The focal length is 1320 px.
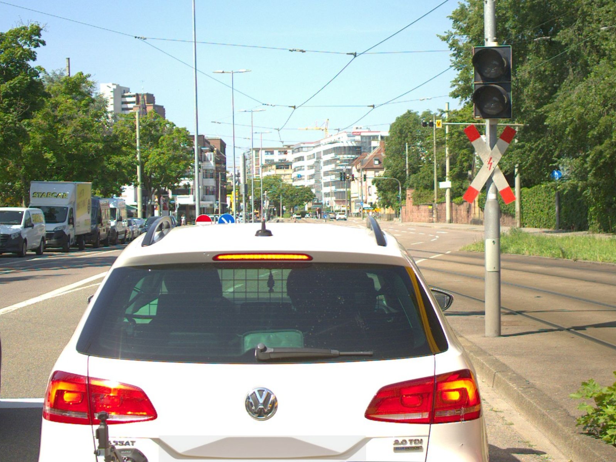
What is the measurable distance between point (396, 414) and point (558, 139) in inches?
2220

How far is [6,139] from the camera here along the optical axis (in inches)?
2101

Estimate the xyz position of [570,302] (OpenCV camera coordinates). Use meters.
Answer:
(3.75, 1.01, 18.84)

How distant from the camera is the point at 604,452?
24.8 ft

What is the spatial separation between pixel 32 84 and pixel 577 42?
74.1 feet

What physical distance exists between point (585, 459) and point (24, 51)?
49717 mm

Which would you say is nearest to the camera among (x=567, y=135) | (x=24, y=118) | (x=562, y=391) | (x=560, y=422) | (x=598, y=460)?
(x=598, y=460)

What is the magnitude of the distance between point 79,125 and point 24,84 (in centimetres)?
1743

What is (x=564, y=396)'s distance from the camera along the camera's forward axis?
31.3 ft

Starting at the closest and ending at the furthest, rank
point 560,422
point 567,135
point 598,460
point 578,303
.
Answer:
1. point 598,460
2. point 560,422
3. point 578,303
4. point 567,135

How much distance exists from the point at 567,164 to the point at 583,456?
54312 millimetres

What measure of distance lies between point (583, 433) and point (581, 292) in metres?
13.5

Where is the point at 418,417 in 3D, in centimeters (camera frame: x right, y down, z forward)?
(39, 66, 469)

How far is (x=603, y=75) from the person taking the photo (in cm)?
5296

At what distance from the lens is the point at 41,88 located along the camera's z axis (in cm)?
5625

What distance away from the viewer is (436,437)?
4594mm

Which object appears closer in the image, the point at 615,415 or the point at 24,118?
the point at 615,415

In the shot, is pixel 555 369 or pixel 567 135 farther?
pixel 567 135

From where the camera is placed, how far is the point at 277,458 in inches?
171

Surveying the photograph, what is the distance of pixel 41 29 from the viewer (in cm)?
5570

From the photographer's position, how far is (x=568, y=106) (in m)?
54.6

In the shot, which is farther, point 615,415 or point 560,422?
point 560,422

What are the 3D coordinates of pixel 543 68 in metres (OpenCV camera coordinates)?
(10.43, -7.16, 58.64)
